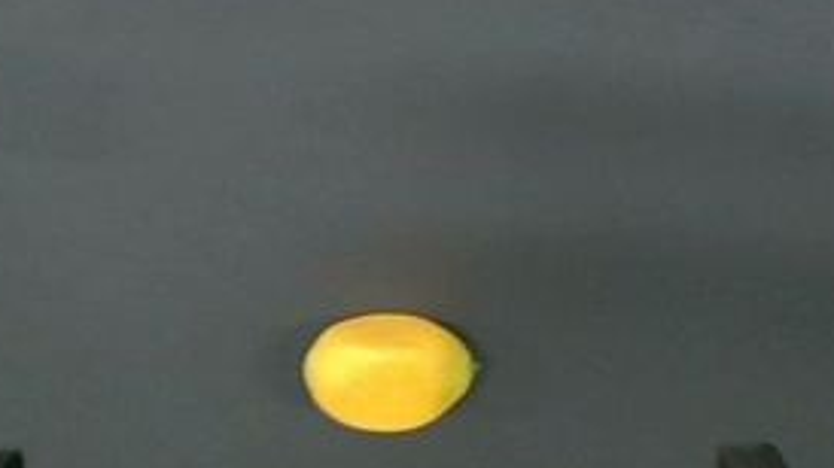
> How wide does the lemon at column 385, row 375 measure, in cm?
Just about 5.6 cm.
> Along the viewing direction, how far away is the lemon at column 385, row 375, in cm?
Somewhere near 58.1 cm.
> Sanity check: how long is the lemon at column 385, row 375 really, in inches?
Around 3.4 in long.
